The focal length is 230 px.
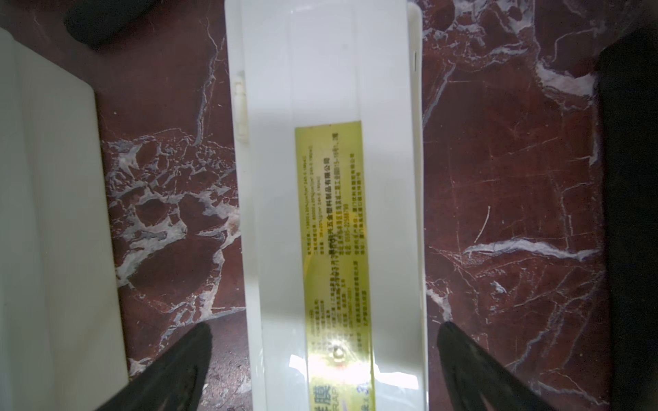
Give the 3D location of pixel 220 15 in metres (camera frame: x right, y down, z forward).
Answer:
(-0.090, -0.151, 0.200)

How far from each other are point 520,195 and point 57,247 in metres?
0.362

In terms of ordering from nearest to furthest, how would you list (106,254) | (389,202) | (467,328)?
(389,202) → (106,254) → (467,328)

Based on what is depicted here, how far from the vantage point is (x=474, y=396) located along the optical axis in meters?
0.079

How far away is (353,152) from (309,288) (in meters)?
0.062

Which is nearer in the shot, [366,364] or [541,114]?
[366,364]

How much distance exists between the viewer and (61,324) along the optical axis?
144mm

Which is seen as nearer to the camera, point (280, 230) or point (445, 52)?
point (280, 230)

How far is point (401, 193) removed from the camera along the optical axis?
104 millimetres

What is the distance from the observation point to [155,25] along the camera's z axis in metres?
0.197

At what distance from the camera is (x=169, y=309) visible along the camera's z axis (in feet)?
0.634

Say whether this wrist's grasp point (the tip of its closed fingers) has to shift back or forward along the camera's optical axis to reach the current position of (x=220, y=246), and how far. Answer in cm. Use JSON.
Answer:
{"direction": "forward", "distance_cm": 10.2}

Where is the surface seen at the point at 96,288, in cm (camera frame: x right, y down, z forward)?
(-16.9, 6.0, 17.1)

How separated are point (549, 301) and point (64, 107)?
42.5 centimetres

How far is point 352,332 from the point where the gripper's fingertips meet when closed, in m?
0.018

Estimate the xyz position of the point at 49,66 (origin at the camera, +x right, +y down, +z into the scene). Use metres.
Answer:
(-0.186, -0.086, 0.156)

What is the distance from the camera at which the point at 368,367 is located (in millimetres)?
106

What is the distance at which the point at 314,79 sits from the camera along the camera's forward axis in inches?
4.29

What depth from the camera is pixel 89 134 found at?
0.597 ft

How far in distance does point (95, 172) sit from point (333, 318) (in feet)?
0.702

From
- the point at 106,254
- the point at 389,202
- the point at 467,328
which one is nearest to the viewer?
the point at 389,202

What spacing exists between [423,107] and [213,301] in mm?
243

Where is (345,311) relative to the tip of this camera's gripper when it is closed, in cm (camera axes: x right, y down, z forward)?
(0.9, -0.4, 1.1)

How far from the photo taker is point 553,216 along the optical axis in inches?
8.51

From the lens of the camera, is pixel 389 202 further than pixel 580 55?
No

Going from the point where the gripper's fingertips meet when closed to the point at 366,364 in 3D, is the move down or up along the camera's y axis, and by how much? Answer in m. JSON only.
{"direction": "down", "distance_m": 0.019}

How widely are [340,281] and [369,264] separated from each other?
0.050 feet
